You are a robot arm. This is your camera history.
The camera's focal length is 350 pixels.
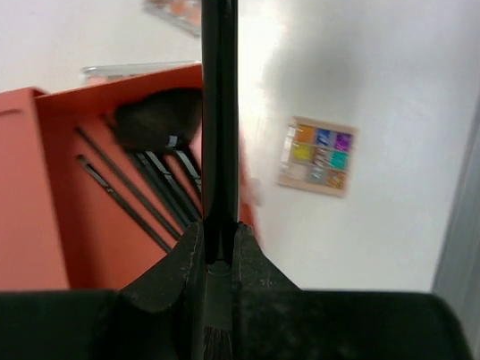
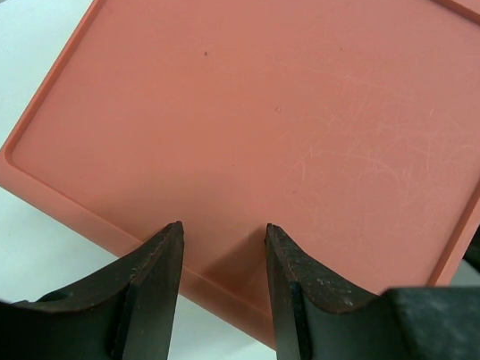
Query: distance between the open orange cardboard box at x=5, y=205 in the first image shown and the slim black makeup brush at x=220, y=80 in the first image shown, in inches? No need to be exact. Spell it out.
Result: Seven inches
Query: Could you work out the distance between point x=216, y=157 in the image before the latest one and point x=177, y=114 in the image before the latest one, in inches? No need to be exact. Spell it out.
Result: Six inches
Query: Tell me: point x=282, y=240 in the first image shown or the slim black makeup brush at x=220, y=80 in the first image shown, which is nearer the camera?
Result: The slim black makeup brush at x=220, y=80 in the first image shown
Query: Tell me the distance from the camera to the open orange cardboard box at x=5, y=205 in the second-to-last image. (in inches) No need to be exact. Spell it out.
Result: Nine inches
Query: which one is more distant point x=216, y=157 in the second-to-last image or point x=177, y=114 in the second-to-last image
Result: Point x=177, y=114 in the second-to-last image
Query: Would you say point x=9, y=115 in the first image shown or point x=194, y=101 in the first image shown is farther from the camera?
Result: Point x=194, y=101 in the first image shown
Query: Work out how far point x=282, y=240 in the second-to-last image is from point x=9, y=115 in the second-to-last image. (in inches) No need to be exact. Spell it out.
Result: Ten inches
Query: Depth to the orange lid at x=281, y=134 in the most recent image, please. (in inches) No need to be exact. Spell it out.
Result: Six inches
